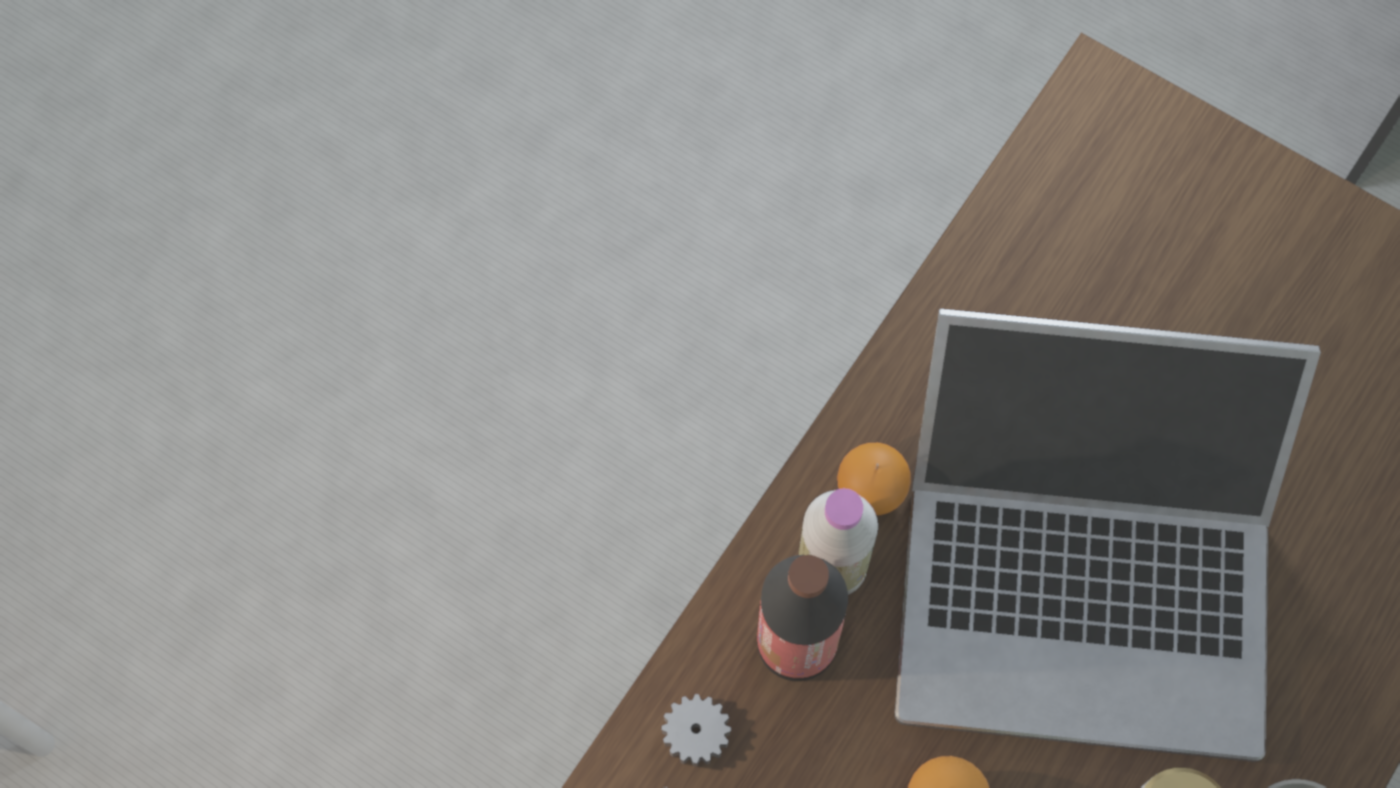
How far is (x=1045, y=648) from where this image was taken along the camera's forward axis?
5.691ft

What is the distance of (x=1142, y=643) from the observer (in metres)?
1.735

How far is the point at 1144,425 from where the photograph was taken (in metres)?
1.717

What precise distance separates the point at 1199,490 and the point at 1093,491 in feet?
0.290

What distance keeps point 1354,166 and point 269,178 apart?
1.355m

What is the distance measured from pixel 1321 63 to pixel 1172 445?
113.0 centimetres

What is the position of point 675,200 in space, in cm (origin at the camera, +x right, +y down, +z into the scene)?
(-3.1, -24.3, 260.6)

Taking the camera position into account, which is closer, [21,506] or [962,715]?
[962,715]

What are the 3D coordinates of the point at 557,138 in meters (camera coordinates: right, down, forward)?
(-0.181, -0.325, 2.637)

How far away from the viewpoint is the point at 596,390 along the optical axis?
2.516 m

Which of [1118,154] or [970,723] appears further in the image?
[1118,154]

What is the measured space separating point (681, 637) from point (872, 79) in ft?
3.690

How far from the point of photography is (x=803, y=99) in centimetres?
265.5

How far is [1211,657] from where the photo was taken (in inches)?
68.17

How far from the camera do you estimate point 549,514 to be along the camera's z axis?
2.461 meters

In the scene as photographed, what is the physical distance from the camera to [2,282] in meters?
2.569

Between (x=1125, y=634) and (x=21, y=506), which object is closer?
(x=1125, y=634)
